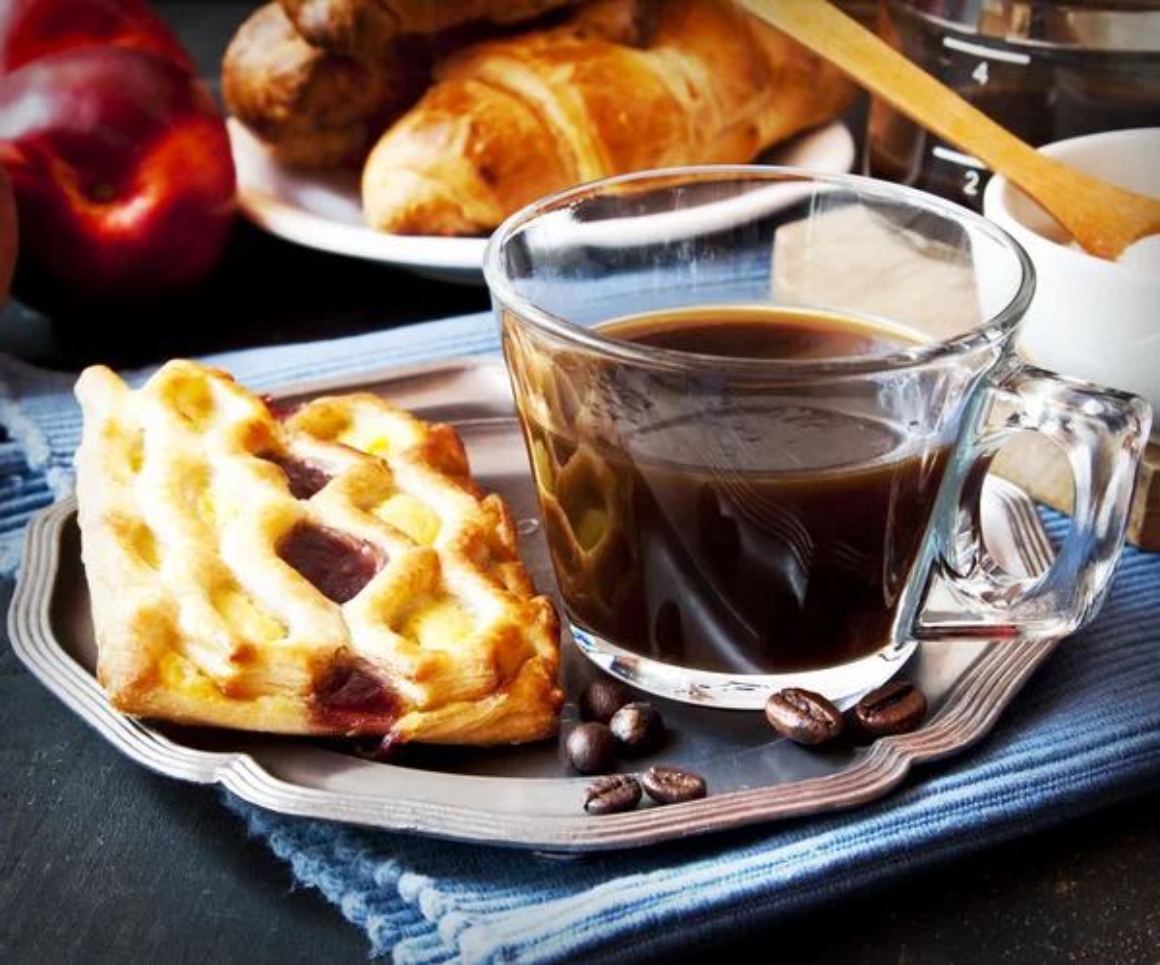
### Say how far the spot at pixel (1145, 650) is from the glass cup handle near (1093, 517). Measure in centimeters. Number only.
4.1

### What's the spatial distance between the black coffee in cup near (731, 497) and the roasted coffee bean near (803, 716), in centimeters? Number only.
3.5

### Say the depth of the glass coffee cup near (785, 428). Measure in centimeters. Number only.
32.3

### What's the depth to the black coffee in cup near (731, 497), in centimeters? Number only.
33.1

